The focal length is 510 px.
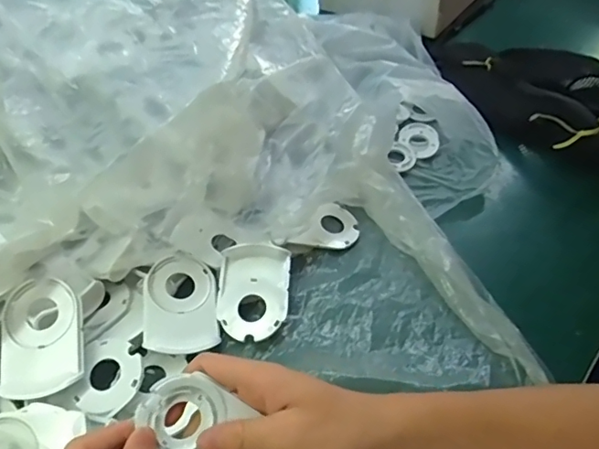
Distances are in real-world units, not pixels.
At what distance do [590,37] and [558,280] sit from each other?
1.742 feet

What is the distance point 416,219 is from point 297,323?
0.143 meters

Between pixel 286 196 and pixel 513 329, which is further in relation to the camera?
pixel 286 196

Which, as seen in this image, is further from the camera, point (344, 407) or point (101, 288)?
point (101, 288)

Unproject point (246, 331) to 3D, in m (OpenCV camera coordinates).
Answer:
(-0.042, 0.086, 0.409)

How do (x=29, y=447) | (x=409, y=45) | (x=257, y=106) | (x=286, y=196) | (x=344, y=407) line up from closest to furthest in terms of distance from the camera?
(x=344, y=407) → (x=29, y=447) → (x=286, y=196) → (x=257, y=106) → (x=409, y=45)

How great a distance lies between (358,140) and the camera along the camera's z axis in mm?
485

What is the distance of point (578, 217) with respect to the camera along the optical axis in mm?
527

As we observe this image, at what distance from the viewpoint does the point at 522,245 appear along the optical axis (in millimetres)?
512

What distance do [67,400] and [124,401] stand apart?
43 mm

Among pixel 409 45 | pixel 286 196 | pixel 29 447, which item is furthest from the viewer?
pixel 409 45

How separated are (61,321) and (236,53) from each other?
0.247 metres

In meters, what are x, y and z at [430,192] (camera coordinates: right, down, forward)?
(0.138, -0.034, 0.534)

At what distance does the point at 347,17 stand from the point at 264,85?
0.925 feet

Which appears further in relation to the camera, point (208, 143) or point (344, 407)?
point (208, 143)

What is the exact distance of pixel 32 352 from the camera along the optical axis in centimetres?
37.3

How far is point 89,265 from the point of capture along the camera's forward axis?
16.66 inches

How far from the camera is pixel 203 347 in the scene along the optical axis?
15.73 inches

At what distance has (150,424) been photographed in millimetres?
298

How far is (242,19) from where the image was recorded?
48.2cm

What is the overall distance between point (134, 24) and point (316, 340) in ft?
1.052

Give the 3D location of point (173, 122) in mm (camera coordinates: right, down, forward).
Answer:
(-90, -73, 368)

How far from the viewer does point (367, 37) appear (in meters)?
0.630
